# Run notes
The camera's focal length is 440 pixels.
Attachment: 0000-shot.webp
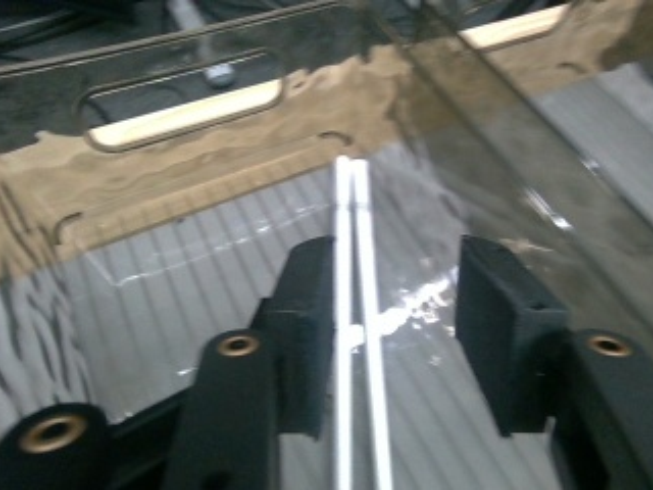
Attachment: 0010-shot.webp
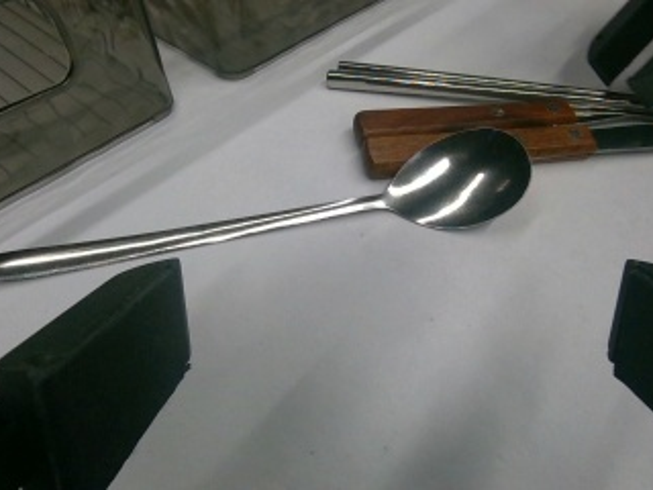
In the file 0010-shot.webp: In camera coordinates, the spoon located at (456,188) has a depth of 16.1 cm.
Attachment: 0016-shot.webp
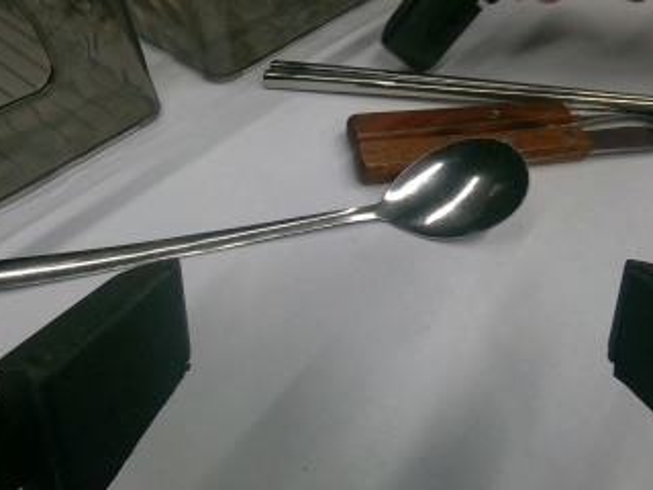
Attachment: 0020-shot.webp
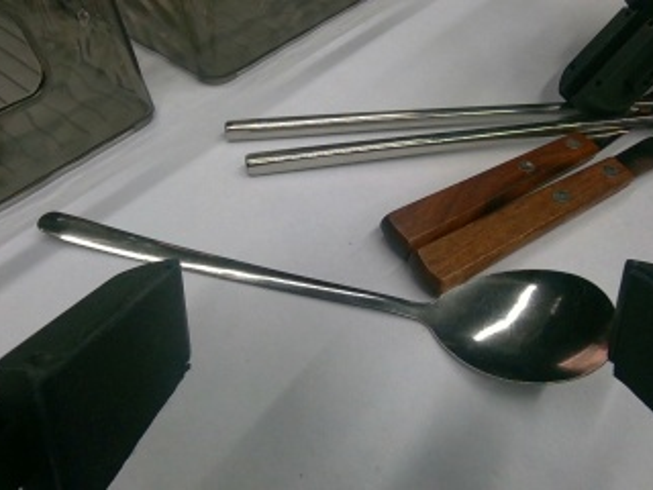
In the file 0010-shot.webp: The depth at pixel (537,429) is 11.9 cm.
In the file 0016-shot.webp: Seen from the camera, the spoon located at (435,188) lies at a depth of 15.9 cm.
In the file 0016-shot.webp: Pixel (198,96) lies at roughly 20.5 cm from the camera.
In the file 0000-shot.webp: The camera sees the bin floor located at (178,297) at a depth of 19.0 cm.
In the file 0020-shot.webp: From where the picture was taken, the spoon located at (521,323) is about 12.2 cm away.
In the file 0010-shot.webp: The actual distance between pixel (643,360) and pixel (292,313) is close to 9.5 cm.
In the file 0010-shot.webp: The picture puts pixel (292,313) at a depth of 14.2 cm.
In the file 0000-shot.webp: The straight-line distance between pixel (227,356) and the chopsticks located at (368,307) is 12.7 cm.
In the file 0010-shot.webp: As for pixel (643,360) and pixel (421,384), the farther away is pixel (421,384).
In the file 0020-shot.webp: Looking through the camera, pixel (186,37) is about 19.7 cm away.
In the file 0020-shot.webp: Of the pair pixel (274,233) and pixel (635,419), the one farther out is pixel (274,233).
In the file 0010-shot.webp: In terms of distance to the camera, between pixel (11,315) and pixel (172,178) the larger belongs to pixel (172,178).
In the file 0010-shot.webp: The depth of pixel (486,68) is 22.5 cm.
